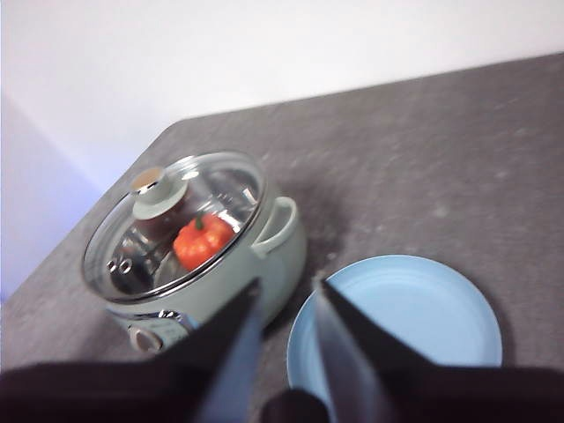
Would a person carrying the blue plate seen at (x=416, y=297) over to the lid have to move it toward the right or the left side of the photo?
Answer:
Left
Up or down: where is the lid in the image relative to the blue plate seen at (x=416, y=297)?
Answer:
Up
